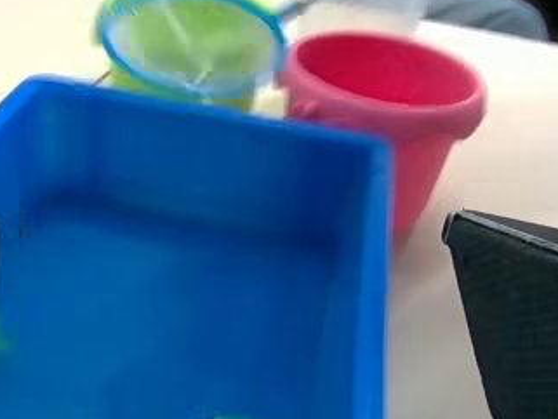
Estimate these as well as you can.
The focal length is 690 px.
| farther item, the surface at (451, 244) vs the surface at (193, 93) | The surface at (193, 93) |
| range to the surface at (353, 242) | 290 mm |
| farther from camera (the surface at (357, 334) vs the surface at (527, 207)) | The surface at (527, 207) |
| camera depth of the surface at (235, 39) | 415 mm |
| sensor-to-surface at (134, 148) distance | 338 mm |
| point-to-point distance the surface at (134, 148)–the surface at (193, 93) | 49 mm |
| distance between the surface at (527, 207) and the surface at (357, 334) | 259 mm |
